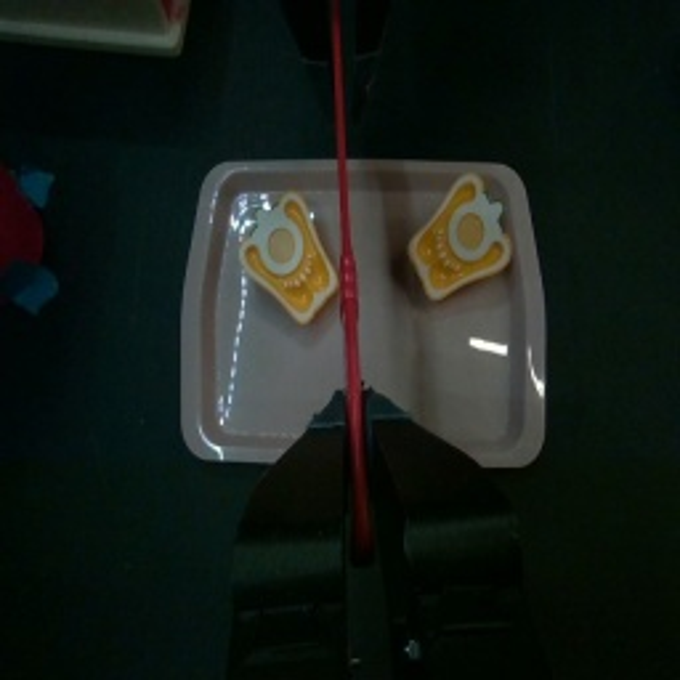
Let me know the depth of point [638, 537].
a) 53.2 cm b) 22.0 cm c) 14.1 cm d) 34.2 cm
b
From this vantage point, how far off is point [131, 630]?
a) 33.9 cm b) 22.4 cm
b
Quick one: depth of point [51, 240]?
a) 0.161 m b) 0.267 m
b
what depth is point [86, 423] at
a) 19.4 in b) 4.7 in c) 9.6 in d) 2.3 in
c
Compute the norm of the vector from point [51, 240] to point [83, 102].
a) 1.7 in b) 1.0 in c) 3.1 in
c
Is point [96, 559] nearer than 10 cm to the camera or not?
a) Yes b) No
b
